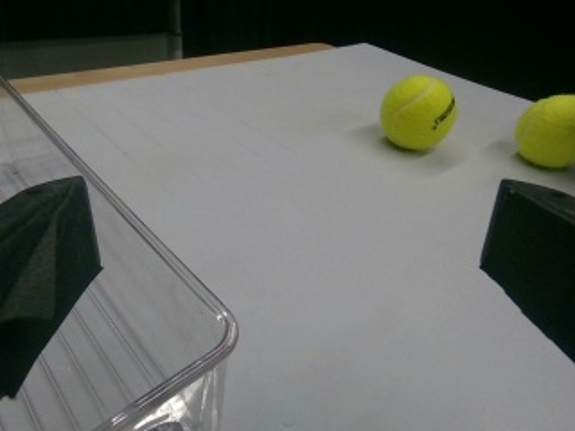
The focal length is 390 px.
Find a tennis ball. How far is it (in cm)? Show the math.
Location: (417, 110)
Opposite edges: (391, 138), (444, 85)
Apparent size = √((444 - 391)² + (138 - 85)²) = 75 px
Actual size ≈ 6.3 cm
Distance from the camera = focal length × actual size / apparent size = 390 × 6.3 / 75 = 32.8 cm
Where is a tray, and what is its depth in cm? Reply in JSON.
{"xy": [130, 370], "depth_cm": 16.5}
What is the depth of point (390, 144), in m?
0.380
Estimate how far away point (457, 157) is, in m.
0.377
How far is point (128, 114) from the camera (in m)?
0.364
